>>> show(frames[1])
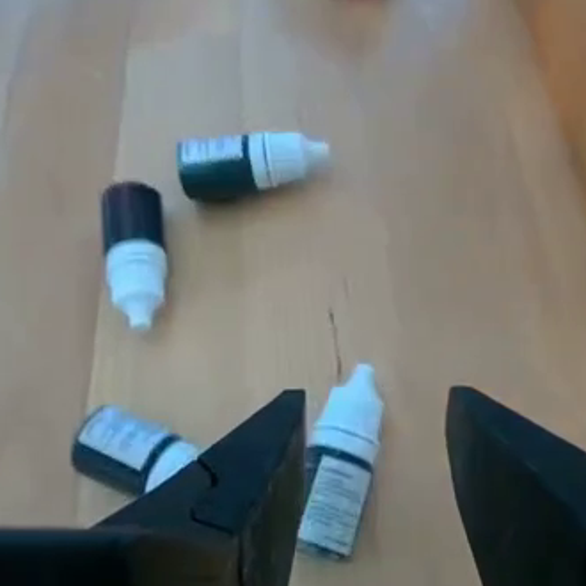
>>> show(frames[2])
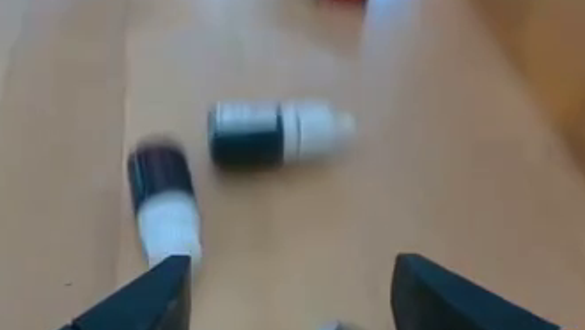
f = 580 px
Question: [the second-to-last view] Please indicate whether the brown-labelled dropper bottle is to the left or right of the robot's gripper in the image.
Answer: left

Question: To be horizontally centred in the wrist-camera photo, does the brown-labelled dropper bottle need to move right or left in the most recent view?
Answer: right

